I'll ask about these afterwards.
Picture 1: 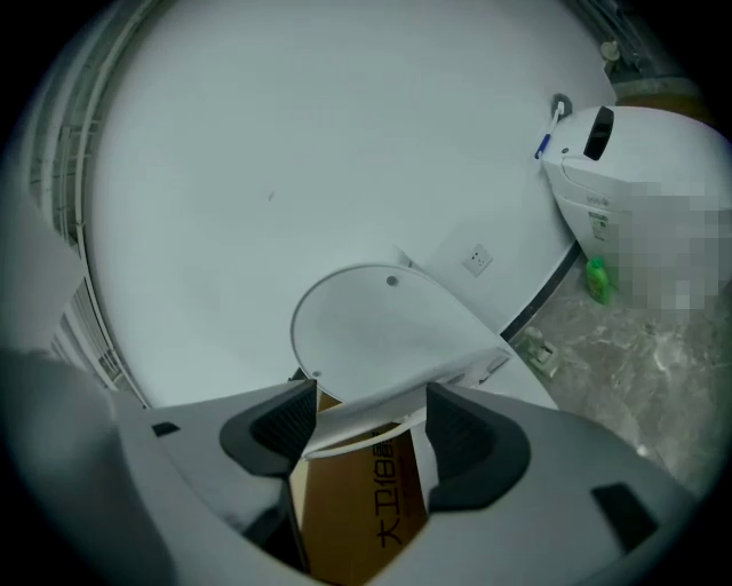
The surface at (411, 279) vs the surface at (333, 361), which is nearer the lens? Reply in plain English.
The surface at (411, 279) is nearer.
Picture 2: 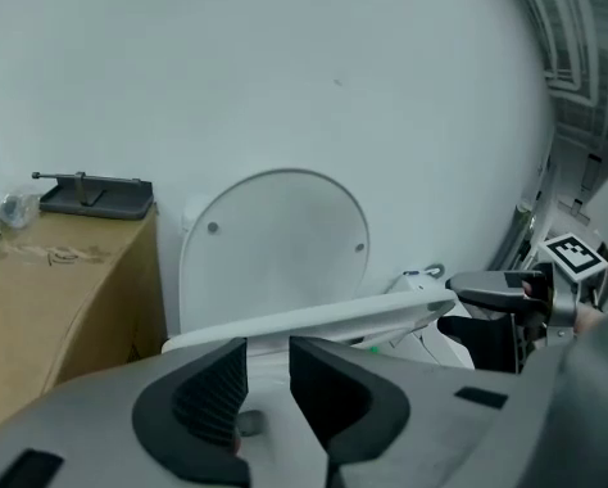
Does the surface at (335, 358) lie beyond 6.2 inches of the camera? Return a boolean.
False
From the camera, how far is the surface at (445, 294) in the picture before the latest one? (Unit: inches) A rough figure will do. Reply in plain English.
That's 11 inches.
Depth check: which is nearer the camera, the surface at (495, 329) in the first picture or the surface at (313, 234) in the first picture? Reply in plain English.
The surface at (313, 234) in the first picture is nearer.
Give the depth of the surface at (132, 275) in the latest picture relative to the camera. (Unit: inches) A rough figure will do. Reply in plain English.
Roughly 11 inches from the viewpoint.
